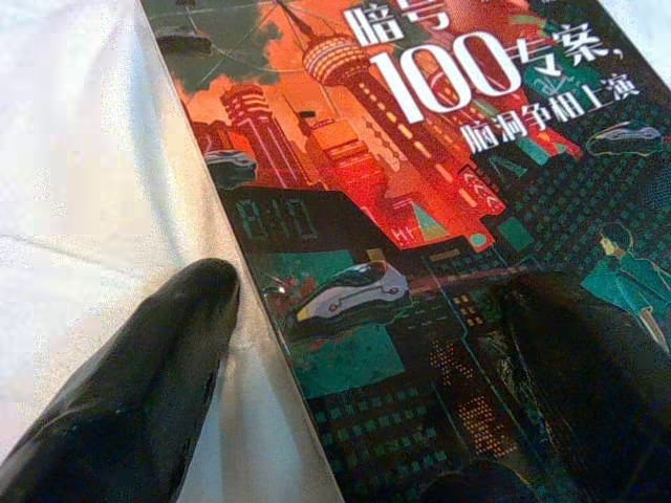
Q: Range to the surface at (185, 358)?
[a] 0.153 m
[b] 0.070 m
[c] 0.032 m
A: [b]
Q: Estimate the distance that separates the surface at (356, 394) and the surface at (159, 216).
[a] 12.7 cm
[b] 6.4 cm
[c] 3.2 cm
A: [b]
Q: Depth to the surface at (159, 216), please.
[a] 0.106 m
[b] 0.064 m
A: [a]
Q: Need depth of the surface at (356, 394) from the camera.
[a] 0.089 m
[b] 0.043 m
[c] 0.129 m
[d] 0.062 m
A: [a]
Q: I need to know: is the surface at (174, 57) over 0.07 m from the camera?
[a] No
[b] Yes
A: [b]
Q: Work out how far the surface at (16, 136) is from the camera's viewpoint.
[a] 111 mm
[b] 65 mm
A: [a]
